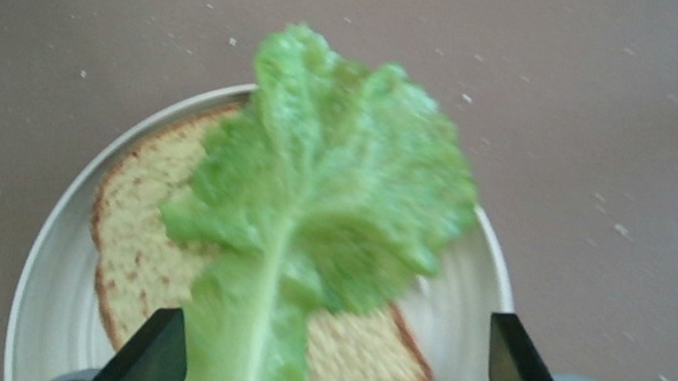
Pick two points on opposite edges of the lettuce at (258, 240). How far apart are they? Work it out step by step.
Actual size: about 9.1 cm
Edge pixels: (183, 194), (369, 309)
Apparent size = sqrt((369 - 183)^2 + (309 - 194)^2) = 219 px
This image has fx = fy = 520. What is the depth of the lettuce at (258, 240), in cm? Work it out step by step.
Distance = focal length * actual size / apparent size = 520 * 9.1 / 219 = 21.6 cm
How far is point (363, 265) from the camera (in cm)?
20.9
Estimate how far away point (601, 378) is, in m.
0.228
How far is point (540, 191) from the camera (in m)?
0.256
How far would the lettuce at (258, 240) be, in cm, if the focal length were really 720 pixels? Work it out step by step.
Distance = focal length * actual size / apparent size = 720 * 9.1 / 219 = 29.9 cm
